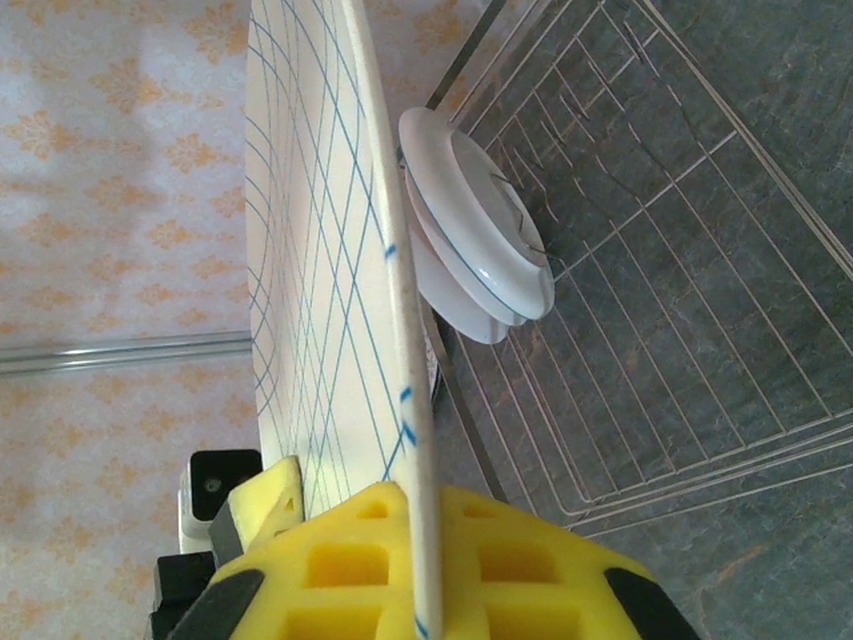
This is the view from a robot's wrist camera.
How much further along its pointing direction must the tool tip go to reach the level of the dish rack at (665, 267)? Reply in plain English.
The dish rack at (665, 267) is 0.338 m ahead.

Give me the side offset to the dish rack at (665, 267), measured from the fingertips. Reply in plain English.
0.195 m right.

